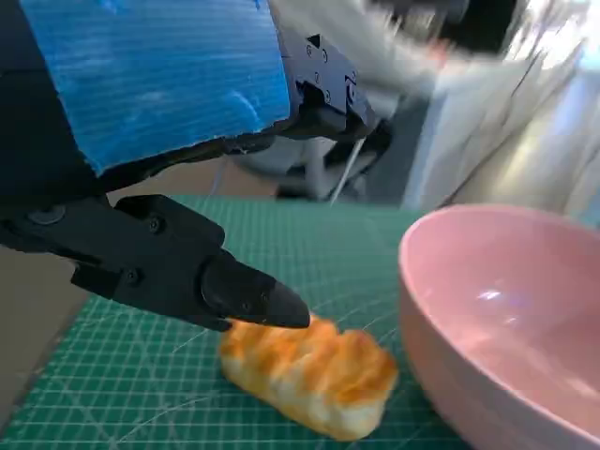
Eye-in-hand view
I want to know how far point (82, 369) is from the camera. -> 230 millimetres
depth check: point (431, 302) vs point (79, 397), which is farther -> point (431, 302)
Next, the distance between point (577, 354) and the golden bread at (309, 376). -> 207 millimetres
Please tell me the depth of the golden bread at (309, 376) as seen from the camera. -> 199 millimetres
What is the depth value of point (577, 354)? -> 265 millimetres
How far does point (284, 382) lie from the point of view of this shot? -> 203 millimetres
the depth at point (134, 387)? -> 224 millimetres
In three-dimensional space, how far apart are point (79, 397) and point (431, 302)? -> 236 millimetres
